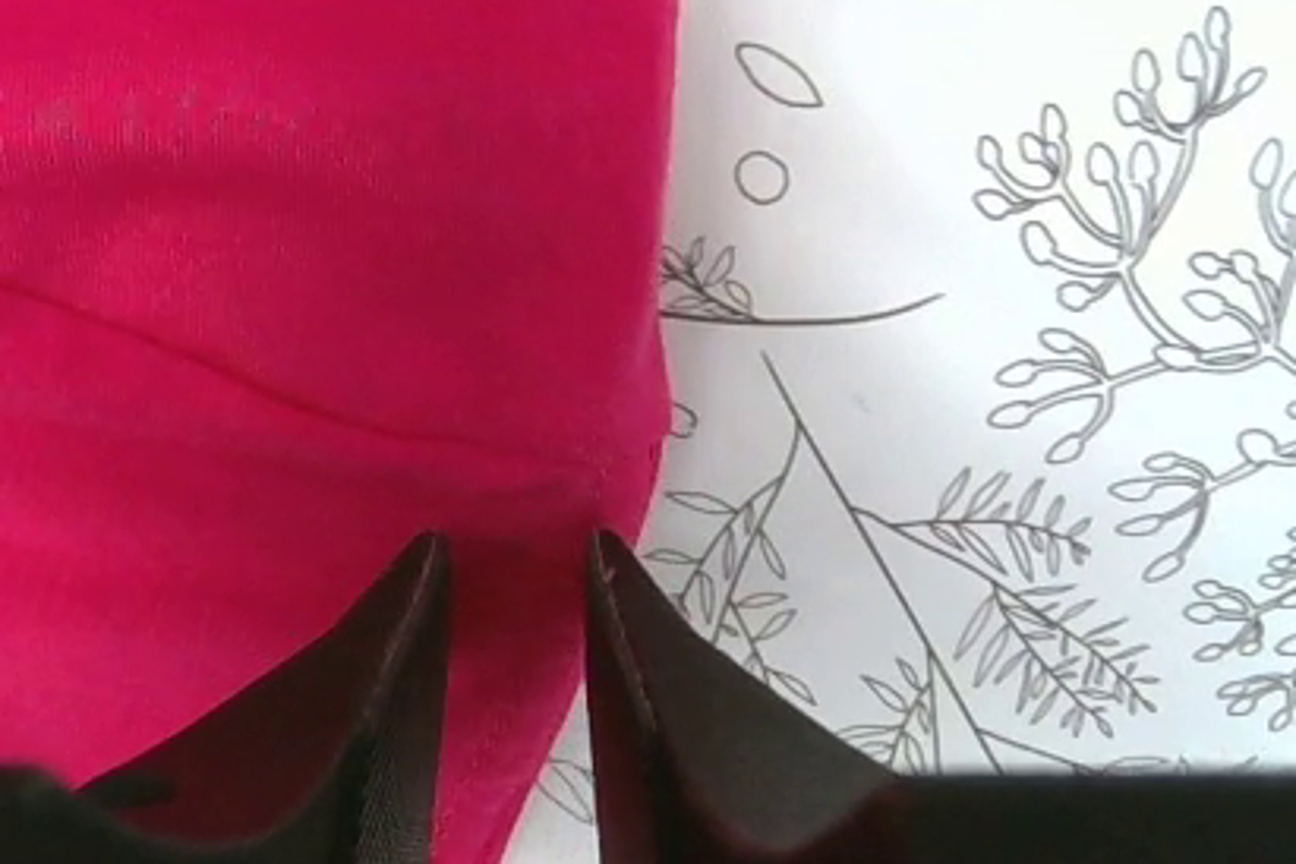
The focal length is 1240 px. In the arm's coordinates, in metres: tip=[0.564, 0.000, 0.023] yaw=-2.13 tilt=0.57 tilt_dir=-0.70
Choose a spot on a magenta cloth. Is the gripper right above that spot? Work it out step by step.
Magenta cloth: at (93, 61)
Going straight down, the gripper lands at: (512, 554)
Error right in the image ~ -0.044 m
Error up in the image ~ 0.057 m
Image right, in the arm's axes = (cos(yaw), sin(yaw)) = (cos(-2.13), sin(-2.13)) = (-0.531, -0.848)
Image up, in the arm's axes = (-sin(yaw), cos(yaw)) = (0.848, -0.531)
Move = error right * image right + error up * image up = -0.044 * (-0.531, -0.848) + 0.057 * (0.848, -0.531) = (0.072, 0.007) m
Goal = tip + move = (0.564, 0.000) + (0.072, 0.007) = (0.636, 0.007) m
Length of the move = sqrt(0.072**2 + 0.007**2) = 0.072 m
Lined up (within 0.02 m)? 0.072 >= 0.02, so no
